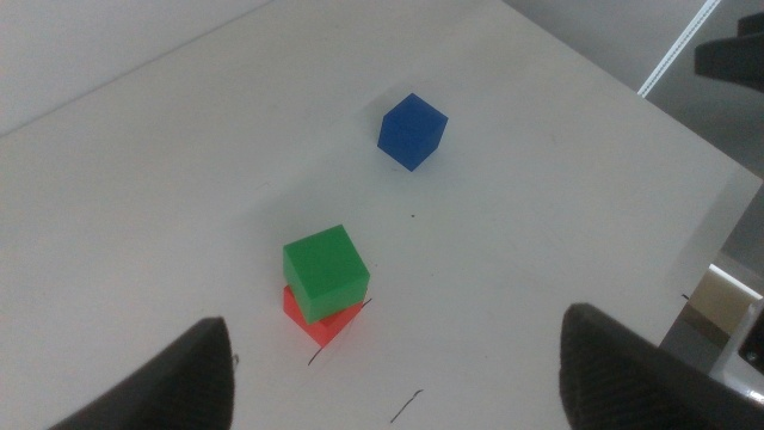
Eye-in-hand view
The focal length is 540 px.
1. Tell me the gap between the fingertips and the green cube.
~292 millimetres
